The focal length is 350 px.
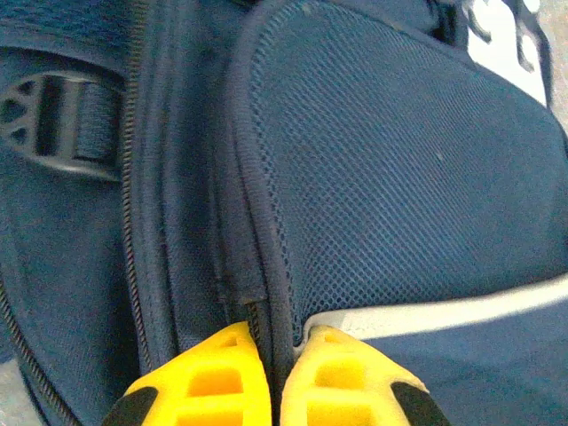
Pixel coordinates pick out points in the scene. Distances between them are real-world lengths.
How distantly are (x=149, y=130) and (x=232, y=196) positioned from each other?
30mm

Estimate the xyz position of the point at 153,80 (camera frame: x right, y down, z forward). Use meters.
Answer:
(-0.033, -0.035, 0.091)

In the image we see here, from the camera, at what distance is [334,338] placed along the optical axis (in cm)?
8.0

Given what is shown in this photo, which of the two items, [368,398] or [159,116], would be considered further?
[159,116]

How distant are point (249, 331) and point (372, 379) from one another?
3.0 centimetres

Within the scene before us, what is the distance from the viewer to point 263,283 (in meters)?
0.079

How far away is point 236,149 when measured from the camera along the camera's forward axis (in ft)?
0.269

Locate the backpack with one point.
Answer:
(71,284)

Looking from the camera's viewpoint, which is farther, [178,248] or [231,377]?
[178,248]

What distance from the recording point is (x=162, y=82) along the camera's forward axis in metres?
0.092

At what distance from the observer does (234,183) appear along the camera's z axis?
0.083m

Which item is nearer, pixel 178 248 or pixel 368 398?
pixel 368 398

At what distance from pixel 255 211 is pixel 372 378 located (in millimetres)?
41

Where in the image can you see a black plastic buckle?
(55, 120)

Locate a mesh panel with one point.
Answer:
(390, 168)

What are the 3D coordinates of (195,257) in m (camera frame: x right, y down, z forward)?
(-0.022, 0.012, 0.093)

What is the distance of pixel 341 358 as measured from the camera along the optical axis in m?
0.071

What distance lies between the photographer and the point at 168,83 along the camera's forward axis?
0.304 feet

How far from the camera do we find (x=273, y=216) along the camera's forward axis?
80 mm
